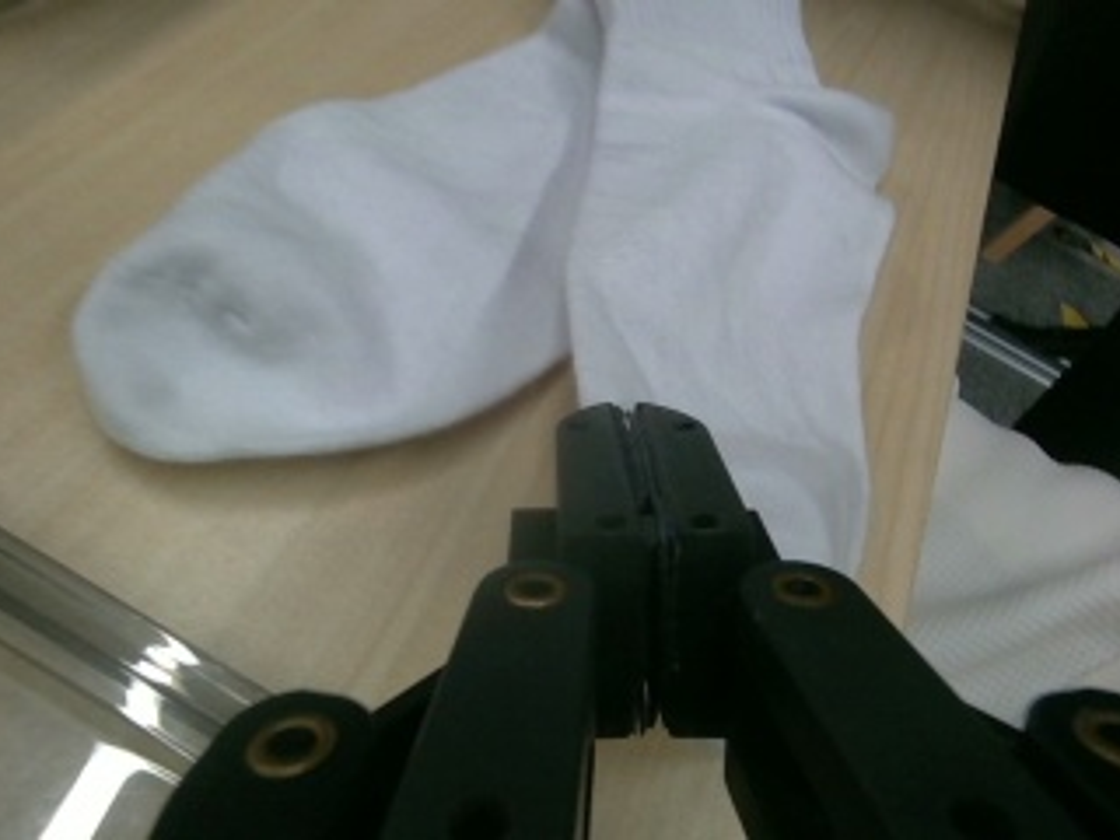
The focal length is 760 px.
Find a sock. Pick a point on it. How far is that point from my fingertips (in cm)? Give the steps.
Where the fingertips would meet: pixel (619, 470), depth ≈ 11.4 cm
Sock: pixel (327, 309), depth ≈ 13.8 cm
Forward = object depth - fingertip depth = 13.8 - 11.4 = 2.4 cm
Right of the fingertips ≈ -5.1 cm
Down from the fingertips ≈ -2.8 cm
Straight-line distance = √(forward² + right² + down²) = √(2.4² + (-5.1)² + (-2.8)²) = 6.3 cm
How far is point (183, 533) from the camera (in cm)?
12.1
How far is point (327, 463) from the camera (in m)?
0.13
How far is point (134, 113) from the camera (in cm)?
15.9
